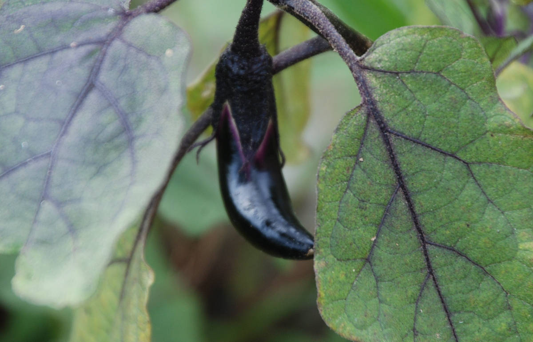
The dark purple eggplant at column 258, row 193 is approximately 2.3 cm in width.
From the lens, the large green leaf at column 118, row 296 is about 35.9 cm away.
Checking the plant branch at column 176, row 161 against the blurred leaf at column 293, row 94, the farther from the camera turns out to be the blurred leaf.
